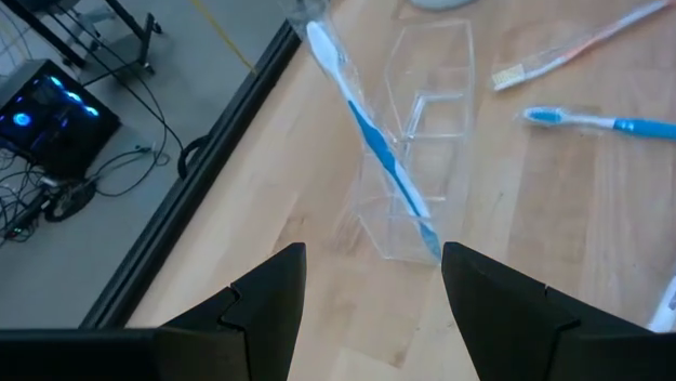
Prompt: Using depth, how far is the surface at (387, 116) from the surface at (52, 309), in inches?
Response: 73.0 inches

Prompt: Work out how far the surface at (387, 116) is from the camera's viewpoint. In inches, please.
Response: 14.0 inches

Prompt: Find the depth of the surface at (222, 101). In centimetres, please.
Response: 194.5 centimetres

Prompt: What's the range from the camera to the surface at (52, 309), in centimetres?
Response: 153.0 centimetres

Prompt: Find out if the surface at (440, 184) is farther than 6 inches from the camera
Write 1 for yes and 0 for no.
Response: 1

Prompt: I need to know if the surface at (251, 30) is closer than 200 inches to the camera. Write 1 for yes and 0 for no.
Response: 1

